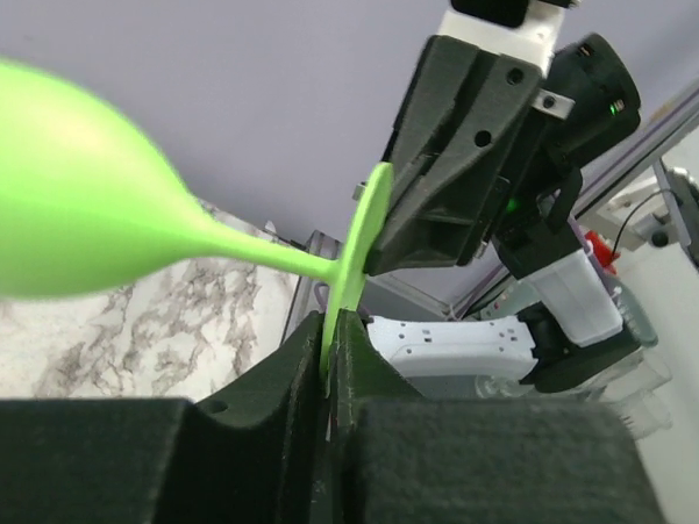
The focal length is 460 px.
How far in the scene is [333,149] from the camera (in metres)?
0.68

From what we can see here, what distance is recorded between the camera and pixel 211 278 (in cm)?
61.9

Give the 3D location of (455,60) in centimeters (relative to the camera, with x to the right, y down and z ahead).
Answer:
(4.9, -9.3, 21.1)

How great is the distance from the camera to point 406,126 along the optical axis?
0.21 metres

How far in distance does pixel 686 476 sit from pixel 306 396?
5.308 ft

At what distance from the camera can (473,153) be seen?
197 millimetres

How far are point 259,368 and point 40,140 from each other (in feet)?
0.30

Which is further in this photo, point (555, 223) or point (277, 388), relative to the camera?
point (555, 223)

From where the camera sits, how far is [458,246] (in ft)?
0.75

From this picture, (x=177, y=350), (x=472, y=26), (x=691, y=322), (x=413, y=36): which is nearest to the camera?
(x=472, y=26)

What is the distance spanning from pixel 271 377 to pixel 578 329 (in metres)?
0.45

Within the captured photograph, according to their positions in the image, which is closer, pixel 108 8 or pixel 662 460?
pixel 108 8

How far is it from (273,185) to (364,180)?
0.482 ft

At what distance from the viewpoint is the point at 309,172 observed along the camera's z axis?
2.328 feet

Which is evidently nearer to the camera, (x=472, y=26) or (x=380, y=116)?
(x=472, y=26)

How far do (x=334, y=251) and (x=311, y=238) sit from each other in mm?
45

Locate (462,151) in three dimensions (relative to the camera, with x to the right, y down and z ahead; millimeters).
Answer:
(49, -48, 197)

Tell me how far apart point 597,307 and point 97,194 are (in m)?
0.44

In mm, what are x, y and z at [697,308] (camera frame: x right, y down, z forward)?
(1257, 168, 1625)

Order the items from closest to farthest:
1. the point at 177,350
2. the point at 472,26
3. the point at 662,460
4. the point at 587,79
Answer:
the point at 472,26
the point at 587,79
the point at 177,350
the point at 662,460

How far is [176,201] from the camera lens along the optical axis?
0.15 m

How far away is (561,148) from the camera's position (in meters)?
0.29

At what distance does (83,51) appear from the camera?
624 millimetres
